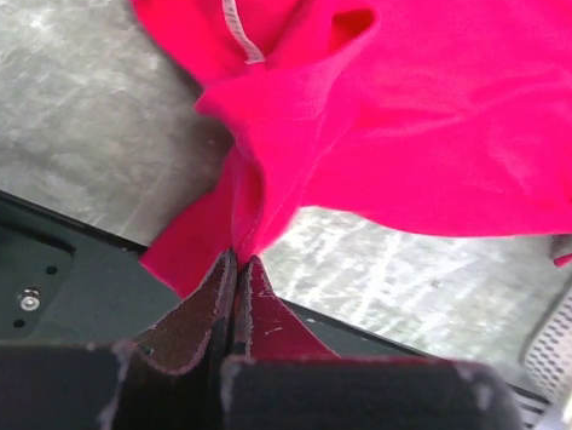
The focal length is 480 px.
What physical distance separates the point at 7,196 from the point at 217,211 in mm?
117

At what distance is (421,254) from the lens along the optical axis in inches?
17.76

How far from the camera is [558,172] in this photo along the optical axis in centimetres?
45.0

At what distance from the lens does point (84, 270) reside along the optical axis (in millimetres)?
290

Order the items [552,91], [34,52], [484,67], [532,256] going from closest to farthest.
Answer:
[34,52], [484,67], [552,91], [532,256]

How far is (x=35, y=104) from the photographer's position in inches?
9.41

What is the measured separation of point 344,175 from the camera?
0.356 m

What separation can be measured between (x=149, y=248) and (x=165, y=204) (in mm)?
31

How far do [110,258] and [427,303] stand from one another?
328 mm

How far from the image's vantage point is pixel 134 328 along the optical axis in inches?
12.84

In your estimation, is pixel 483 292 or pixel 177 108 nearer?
pixel 177 108

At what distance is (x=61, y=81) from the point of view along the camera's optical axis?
240 mm

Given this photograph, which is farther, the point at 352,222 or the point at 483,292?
the point at 483,292

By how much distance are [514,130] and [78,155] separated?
0.347 metres

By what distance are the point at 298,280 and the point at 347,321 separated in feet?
0.281

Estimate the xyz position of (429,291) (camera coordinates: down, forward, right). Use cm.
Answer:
(7.7, 48.5, 14.5)

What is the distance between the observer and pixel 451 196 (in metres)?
0.408

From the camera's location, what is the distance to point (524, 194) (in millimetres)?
437

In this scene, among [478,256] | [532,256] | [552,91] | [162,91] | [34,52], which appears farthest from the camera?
[532,256]

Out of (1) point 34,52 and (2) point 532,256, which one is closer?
(1) point 34,52

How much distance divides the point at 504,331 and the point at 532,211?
0.221 metres

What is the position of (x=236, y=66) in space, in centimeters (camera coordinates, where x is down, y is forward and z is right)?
(-8.4, 26.3, -2.8)

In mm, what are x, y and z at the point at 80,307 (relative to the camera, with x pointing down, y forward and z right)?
(59, 299, -133)
